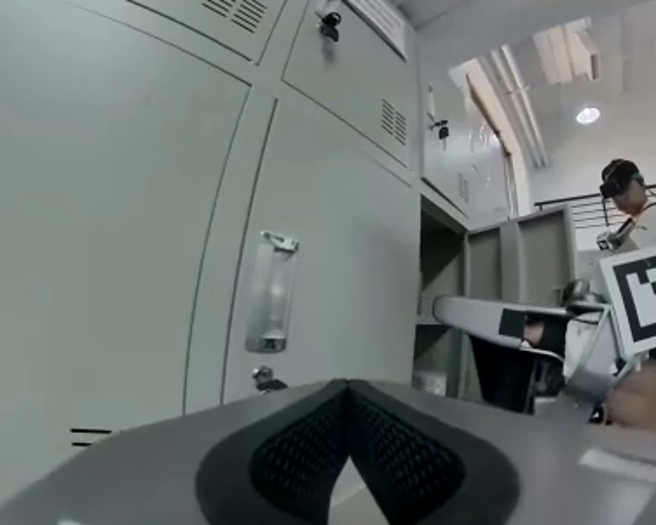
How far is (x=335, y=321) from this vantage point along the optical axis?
0.295m

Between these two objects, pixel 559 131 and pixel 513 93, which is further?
pixel 559 131

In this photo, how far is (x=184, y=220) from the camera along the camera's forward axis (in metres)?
0.206

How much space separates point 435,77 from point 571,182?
227.29 inches

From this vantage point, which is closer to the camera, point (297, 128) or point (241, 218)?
point (241, 218)

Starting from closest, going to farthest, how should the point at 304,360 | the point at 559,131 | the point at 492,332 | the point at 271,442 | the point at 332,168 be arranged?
the point at 271,442, the point at 492,332, the point at 304,360, the point at 332,168, the point at 559,131

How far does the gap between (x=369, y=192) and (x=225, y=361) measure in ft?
0.890

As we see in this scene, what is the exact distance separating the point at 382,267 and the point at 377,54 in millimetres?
377

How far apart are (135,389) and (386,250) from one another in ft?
1.060

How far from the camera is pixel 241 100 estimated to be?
238 millimetres

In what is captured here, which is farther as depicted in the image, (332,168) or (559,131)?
(559,131)

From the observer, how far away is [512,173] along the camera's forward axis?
447.6 centimetres

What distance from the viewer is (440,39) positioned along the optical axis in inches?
46.64

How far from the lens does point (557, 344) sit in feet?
0.445

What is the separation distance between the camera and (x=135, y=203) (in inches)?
7.19

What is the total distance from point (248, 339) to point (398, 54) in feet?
1.866

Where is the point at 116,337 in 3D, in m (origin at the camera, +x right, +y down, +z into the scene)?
(-0.155, 0.055, 0.164)

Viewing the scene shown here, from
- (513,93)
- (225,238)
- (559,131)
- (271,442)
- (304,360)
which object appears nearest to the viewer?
(271,442)

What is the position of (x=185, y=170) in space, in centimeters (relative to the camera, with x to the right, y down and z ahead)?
(-12.4, -7.9, 20.9)

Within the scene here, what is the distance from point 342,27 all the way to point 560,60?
5.339 m

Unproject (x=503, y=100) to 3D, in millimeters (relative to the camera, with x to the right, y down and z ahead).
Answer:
(3019, -2869, 3556)

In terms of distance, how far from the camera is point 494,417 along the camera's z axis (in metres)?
0.068

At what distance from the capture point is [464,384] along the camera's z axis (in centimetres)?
52.0
